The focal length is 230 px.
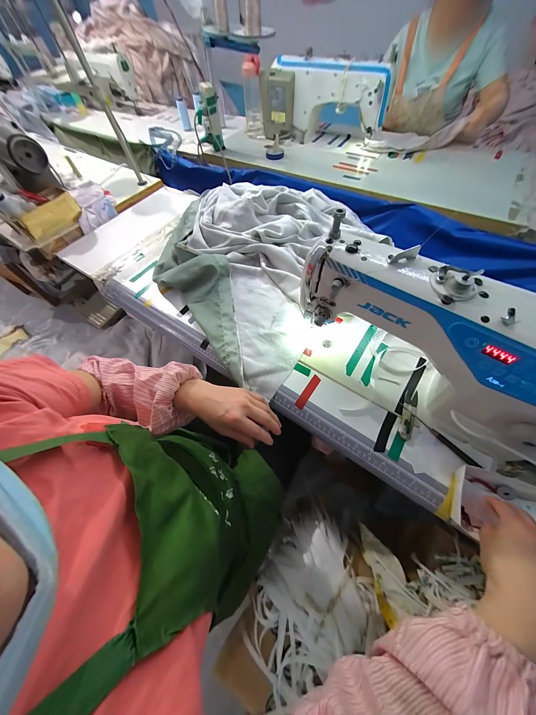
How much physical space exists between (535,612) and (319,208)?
87.2cm

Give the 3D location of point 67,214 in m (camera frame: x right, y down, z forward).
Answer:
(-0.647, -0.463, 0.727)

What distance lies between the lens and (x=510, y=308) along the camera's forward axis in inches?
10.12

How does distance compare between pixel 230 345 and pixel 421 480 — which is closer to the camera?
pixel 421 480

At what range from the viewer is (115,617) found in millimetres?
161

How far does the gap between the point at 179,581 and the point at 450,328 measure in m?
0.393

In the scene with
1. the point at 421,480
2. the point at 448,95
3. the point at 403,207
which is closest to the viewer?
the point at 421,480

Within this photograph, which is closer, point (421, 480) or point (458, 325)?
point (458, 325)

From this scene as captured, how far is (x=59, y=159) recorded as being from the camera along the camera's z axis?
911mm

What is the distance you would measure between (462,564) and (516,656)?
0.327m

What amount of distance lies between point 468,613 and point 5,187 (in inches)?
50.82

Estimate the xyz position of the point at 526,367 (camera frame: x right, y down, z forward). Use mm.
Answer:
(287, 11, 250)

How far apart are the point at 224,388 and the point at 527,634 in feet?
1.329

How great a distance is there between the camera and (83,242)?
0.744m

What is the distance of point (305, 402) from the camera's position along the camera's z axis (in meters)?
0.443

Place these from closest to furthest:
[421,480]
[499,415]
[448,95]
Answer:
[499,415]
[421,480]
[448,95]

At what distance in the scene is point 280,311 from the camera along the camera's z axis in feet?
1.808

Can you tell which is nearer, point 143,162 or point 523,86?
point 143,162

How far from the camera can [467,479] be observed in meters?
0.363

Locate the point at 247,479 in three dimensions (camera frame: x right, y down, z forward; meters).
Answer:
(-0.049, 0.287, 0.530)

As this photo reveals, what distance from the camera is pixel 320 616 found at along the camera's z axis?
0.484 m

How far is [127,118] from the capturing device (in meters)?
1.328

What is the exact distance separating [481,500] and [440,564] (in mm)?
226
